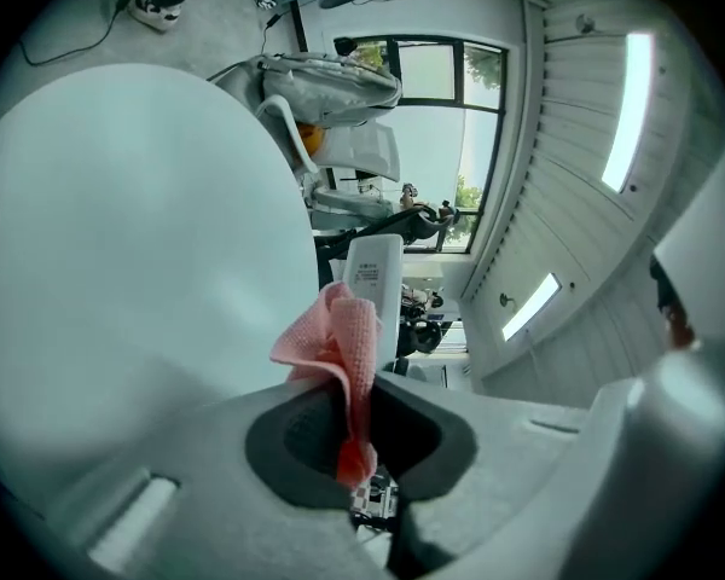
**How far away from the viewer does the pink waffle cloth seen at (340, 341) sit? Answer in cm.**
9.8 centimeters

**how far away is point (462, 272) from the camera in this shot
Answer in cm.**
362.7 centimeters

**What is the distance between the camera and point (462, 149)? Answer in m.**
2.119 meters

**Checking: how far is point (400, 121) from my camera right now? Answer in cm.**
193.4 centimeters

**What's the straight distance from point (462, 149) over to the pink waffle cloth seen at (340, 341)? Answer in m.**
3.292 meters

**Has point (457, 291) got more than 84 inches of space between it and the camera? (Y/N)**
Y

